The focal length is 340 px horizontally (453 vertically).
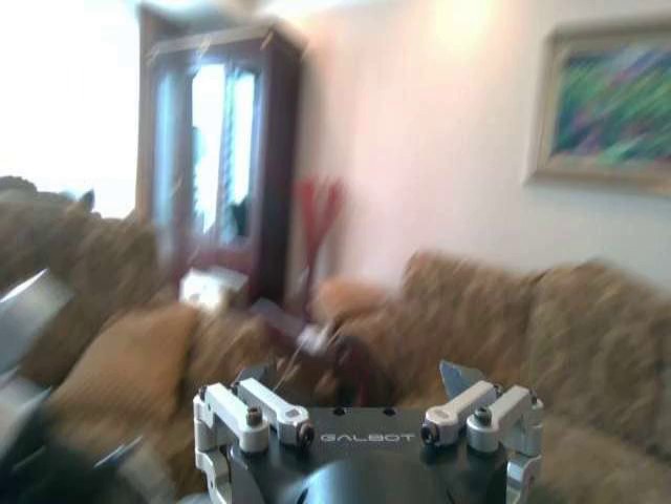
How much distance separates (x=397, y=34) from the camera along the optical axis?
2.489 metres

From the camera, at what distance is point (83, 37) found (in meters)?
3.024

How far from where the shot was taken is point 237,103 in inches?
106.97

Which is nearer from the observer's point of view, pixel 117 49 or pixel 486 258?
pixel 486 258

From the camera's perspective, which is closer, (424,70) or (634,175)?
(634,175)

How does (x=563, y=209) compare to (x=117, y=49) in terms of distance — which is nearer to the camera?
(x=563, y=209)

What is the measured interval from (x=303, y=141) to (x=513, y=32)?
5.347 feet

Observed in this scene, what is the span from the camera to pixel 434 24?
92.91 inches

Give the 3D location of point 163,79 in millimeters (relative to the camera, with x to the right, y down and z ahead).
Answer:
(-1630, -1260, 3158)

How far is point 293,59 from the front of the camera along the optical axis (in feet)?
9.212

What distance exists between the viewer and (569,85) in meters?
1.999

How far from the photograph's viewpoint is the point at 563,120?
2021mm

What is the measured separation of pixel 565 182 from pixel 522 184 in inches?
9.03

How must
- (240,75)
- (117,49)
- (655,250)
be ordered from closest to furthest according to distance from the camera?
(655,250) < (240,75) < (117,49)

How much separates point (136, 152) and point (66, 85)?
65.9 cm

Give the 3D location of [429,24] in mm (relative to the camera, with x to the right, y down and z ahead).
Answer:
(642, -1236, 2379)

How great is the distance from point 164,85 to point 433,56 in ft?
7.909

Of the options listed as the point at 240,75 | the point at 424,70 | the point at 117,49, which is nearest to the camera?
the point at 424,70

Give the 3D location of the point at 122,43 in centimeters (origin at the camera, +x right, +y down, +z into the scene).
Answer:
(-206.1, -154.7, 323.1)

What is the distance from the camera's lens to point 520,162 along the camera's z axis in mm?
2129

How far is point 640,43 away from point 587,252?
88.3 centimetres

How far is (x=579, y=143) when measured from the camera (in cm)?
198.9

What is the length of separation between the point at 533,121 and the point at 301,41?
1.874 m
